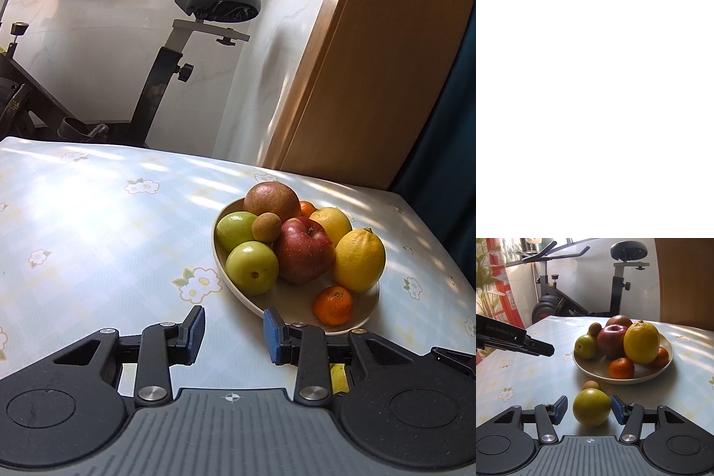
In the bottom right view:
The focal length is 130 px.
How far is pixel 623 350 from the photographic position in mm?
227

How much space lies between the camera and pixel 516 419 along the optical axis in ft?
0.208

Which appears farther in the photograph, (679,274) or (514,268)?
(514,268)

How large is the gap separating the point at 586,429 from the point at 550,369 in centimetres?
15.7

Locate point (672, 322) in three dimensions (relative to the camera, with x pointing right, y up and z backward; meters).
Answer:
(0.276, 0.128, -0.421)

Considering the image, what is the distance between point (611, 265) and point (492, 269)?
2.800 ft

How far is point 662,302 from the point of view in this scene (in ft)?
1.324

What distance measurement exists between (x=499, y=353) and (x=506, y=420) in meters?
0.438

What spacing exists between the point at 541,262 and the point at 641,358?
1.048m

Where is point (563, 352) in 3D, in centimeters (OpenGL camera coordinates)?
(-7.6, 1.1, -32.5)

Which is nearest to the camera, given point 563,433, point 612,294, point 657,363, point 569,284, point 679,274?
point 563,433

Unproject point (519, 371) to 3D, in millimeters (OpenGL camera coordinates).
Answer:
(-177, -33, -286)

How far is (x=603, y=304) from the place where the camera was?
3.680 ft

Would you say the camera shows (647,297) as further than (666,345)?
Yes

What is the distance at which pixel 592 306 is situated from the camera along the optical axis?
116.9 centimetres

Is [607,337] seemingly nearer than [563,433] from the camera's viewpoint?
No

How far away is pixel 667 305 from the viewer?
400 mm

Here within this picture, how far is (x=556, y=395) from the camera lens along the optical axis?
0.213 metres

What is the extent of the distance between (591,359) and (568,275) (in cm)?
112.5

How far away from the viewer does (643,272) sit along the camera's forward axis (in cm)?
82.3

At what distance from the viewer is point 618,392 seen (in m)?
0.201

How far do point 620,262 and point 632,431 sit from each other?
31.98 inches

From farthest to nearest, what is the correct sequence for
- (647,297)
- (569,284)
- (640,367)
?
(569,284) → (647,297) → (640,367)
